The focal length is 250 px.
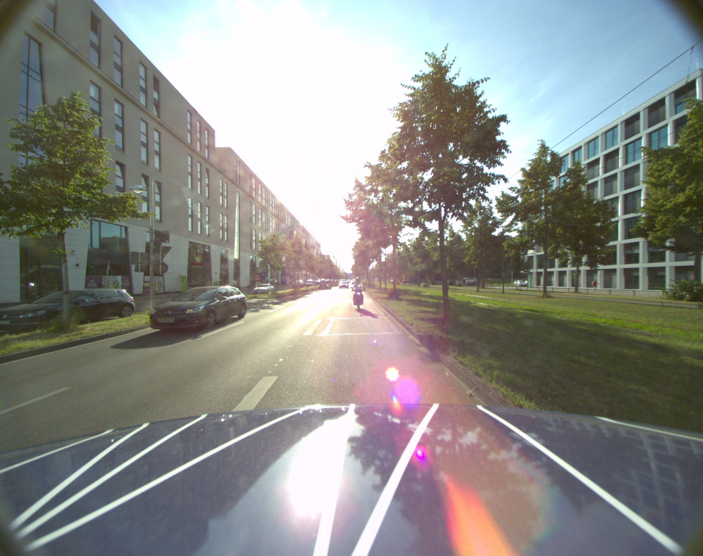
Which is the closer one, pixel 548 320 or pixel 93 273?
pixel 548 320

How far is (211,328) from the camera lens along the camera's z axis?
28.5ft

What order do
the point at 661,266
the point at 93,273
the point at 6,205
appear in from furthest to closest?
the point at 661,266, the point at 93,273, the point at 6,205

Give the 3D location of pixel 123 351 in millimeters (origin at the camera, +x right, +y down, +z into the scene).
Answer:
(-6083, 1869, 6540)

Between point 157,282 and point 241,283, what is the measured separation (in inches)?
797

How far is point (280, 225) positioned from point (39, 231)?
224 ft

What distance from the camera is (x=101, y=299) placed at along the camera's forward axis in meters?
10.6

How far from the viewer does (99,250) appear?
70.4 ft

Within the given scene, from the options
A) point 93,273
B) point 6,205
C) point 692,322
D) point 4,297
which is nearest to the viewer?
point 6,205

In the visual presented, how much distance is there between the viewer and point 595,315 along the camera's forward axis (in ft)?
34.1

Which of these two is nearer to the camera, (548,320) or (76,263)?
(548,320)

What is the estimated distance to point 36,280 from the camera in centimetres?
1890

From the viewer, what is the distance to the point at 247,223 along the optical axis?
167ft

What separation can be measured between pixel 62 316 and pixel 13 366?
5134mm

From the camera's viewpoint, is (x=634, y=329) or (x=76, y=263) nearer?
(x=634, y=329)

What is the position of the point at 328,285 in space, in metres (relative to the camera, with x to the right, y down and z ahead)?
(-4.58, 0.88, 46.58)

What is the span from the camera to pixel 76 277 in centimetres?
1951

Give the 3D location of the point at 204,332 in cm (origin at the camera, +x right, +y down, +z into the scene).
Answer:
(-511, 176, 849)

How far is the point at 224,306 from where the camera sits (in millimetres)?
9624

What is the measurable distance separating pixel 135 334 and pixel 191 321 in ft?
8.15

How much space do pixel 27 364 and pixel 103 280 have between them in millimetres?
21823

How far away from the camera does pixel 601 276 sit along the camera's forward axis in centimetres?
3734

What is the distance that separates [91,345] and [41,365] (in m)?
1.57
